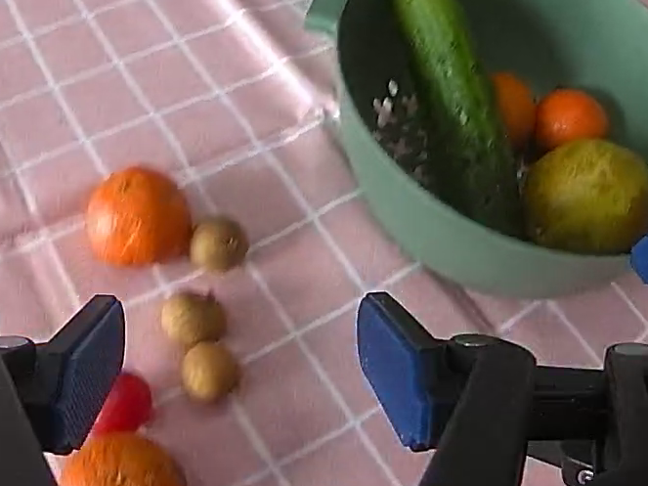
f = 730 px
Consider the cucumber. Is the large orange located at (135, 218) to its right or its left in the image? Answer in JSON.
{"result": "left"}
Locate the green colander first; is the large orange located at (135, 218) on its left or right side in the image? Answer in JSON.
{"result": "left"}
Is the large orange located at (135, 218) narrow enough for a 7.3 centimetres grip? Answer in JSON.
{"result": true}
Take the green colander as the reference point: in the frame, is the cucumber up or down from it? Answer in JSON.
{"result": "down"}
